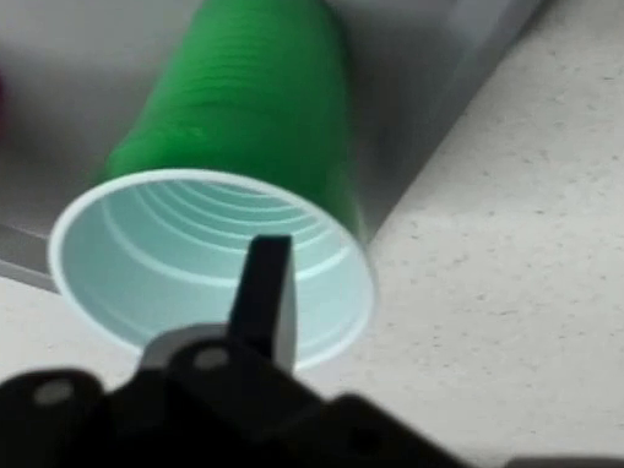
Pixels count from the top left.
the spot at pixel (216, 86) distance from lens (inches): 10
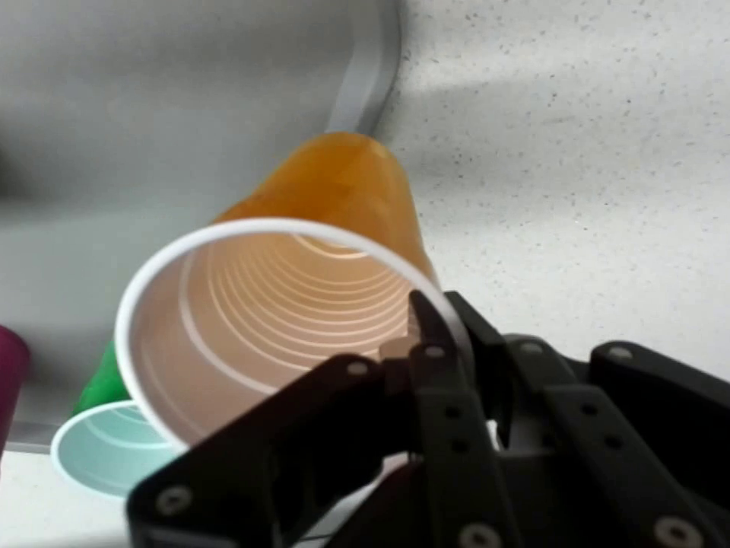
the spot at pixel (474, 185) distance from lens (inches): 14
